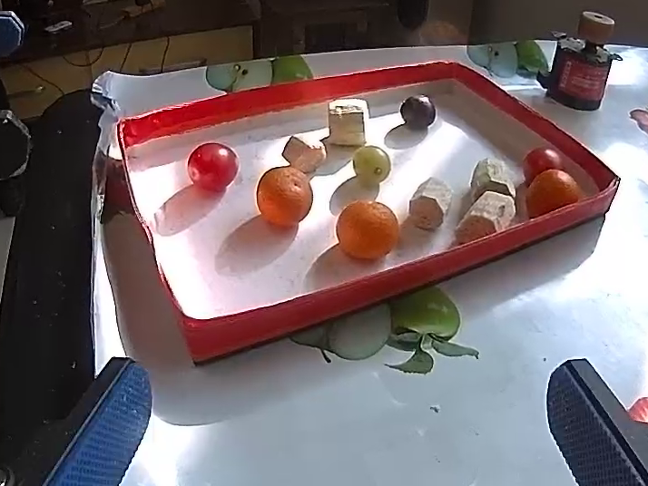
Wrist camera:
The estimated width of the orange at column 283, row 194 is 32 mm.
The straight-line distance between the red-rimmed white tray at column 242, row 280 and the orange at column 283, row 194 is 55 mm.
